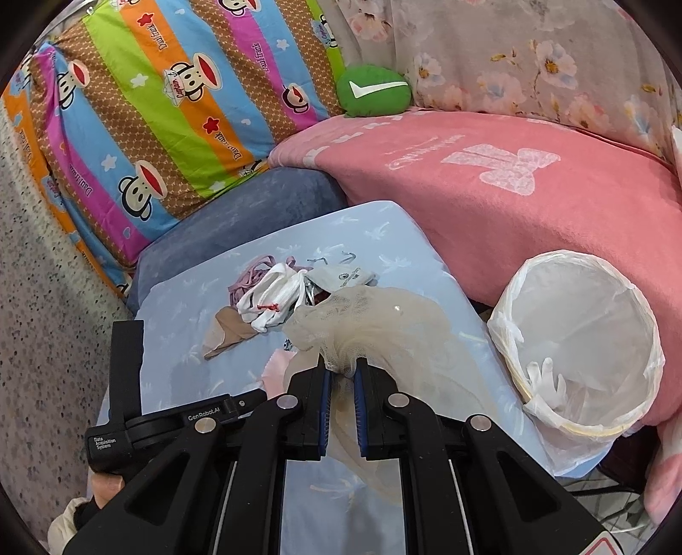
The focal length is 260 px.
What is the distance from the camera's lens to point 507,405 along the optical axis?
189mm

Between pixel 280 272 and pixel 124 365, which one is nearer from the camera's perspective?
pixel 124 365

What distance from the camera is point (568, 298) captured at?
0.950 ft

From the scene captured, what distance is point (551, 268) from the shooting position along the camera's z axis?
0.909ft

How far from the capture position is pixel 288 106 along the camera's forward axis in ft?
3.03

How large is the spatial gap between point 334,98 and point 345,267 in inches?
44.30

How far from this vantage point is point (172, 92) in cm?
59.3

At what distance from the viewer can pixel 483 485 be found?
0.04 metres

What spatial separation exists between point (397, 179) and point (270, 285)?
365 millimetres

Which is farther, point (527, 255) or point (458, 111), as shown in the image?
point (458, 111)

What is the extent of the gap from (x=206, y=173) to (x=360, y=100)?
2.494ft

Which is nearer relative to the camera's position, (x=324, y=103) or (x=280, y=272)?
(x=280, y=272)

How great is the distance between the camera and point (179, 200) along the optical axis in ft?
2.75

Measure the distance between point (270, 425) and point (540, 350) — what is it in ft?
1.59

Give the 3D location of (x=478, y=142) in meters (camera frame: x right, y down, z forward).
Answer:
(0.344, -0.366, 0.531)

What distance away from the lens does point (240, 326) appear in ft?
1.11

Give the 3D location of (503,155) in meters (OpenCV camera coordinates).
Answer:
(0.356, -0.292, 0.452)

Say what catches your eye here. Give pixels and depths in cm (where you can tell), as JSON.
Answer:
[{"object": "pink blanket", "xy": [511, 192], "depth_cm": 34.9}, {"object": "gathered cream mesh net", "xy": [375, 325]}]
